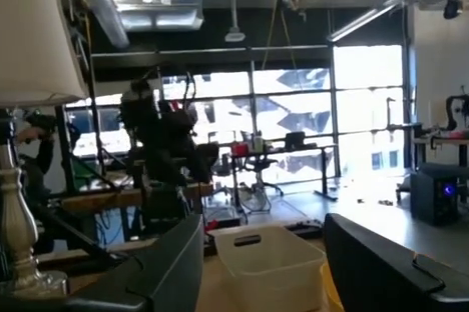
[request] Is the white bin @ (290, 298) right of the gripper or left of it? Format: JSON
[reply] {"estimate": "right"}
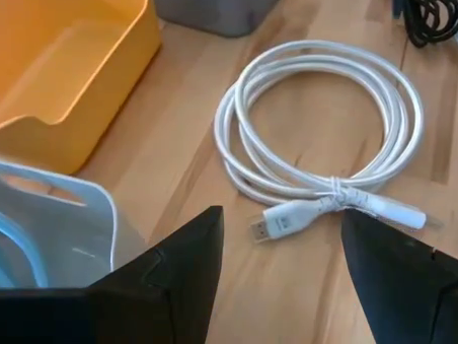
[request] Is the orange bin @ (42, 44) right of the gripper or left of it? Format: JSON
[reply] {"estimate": "left"}
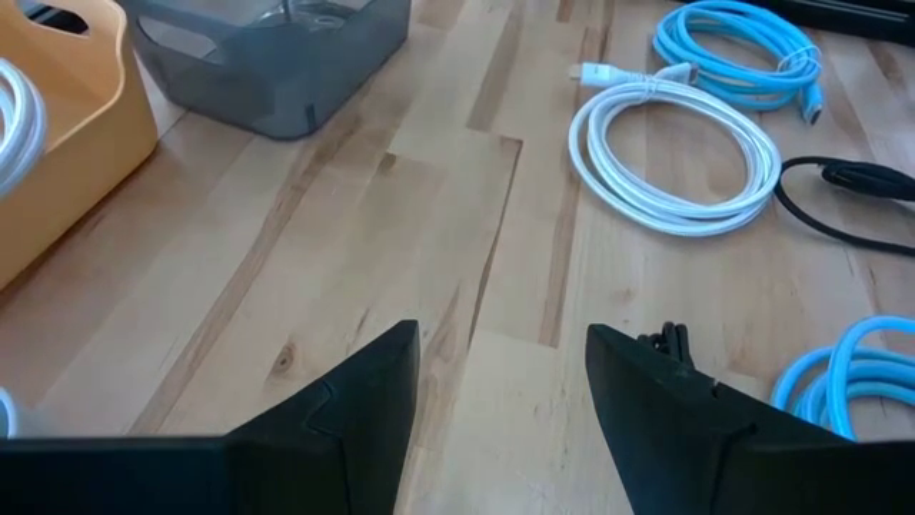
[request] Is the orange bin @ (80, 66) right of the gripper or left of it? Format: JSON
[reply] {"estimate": "left"}
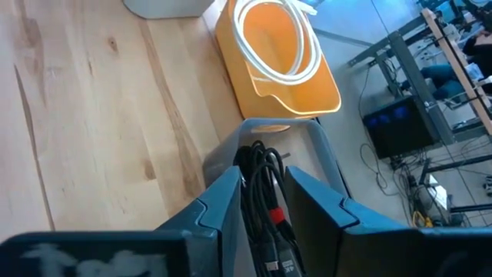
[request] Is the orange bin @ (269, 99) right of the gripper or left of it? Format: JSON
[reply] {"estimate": "right"}
